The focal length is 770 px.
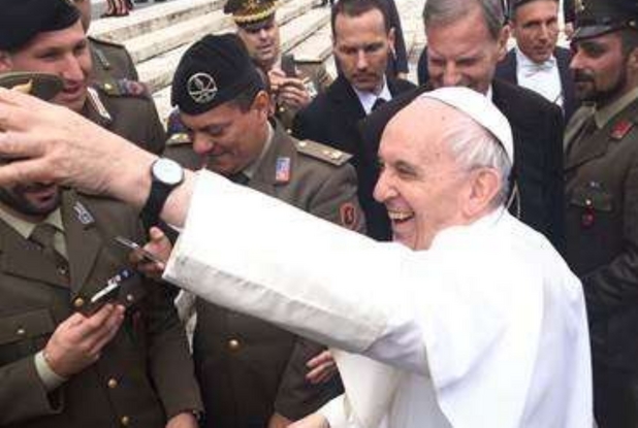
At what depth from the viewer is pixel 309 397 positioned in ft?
8.61

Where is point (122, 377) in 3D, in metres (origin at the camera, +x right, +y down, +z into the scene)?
(-0.61, 0.51, 2.42)

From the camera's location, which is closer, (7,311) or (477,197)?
(477,197)

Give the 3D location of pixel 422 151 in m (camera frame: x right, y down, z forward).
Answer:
(0.24, -0.14, 1.77)

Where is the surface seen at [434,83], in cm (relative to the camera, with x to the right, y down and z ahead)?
(49, -56, 329)

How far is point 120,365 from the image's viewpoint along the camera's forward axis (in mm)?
2412

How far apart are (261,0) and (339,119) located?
1247 millimetres

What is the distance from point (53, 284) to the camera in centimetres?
226

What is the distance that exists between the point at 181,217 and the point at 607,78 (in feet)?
7.74

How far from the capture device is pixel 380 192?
1.85 metres

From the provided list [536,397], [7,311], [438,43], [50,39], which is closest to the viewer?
[536,397]

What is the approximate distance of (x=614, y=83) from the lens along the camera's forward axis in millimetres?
3240

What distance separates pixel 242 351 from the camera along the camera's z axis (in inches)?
107

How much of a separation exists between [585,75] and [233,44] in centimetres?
150

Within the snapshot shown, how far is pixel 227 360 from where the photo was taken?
274 cm

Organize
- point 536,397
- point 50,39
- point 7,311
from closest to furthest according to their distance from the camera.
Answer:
1. point 536,397
2. point 7,311
3. point 50,39

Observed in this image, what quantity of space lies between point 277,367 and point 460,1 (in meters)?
1.64

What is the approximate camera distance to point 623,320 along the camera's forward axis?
3170 millimetres

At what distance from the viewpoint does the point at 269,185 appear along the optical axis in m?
2.76

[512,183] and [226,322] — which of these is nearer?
[226,322]

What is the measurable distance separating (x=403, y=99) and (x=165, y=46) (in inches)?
264

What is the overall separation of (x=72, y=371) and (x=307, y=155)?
3.71 ft

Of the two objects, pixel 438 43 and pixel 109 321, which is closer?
pixel 109 321
